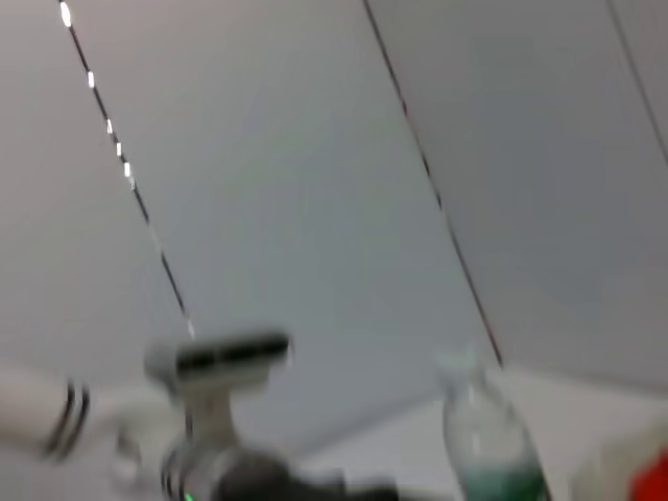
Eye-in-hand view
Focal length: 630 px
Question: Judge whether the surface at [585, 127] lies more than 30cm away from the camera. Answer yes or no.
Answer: Yes.

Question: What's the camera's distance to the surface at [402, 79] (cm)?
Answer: About 90.7cm.

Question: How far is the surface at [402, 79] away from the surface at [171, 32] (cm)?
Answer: About 32.4cm.

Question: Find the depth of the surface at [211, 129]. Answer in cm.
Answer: About 86.1cm.

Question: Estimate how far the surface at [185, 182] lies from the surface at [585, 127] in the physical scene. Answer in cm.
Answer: About 49.9cm.

